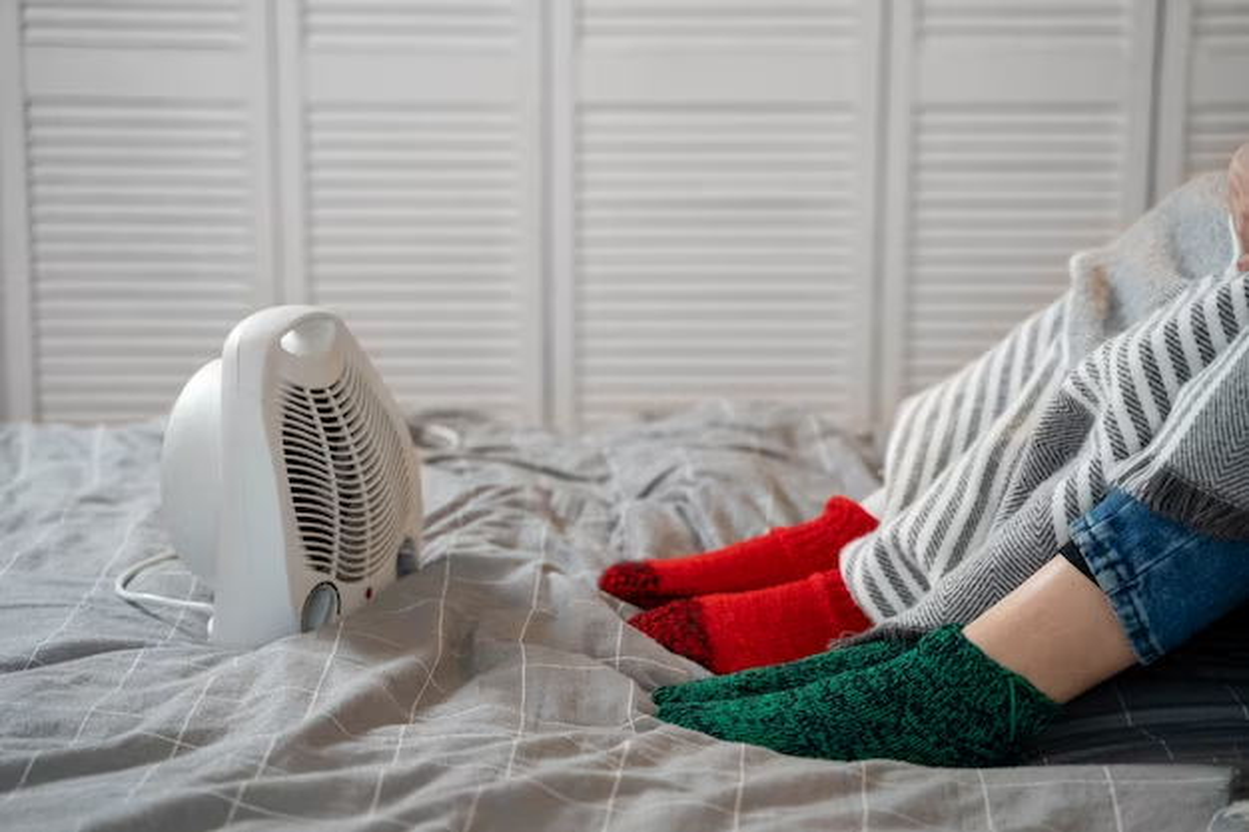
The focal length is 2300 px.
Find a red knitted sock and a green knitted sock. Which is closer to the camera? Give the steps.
Red knitted sock: at (743, 561), depth ≈ 171.6 cm
Green knitted sock: at (892, 711), depth ≈ 137.1 cm
Compare the depths: 137.1 < 171.6
Closer to the camera: green knitted sock
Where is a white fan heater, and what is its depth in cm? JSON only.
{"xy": [290, 477], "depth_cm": 153.3}
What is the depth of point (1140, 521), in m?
1.38
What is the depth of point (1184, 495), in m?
1.36
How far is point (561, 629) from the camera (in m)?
1.54
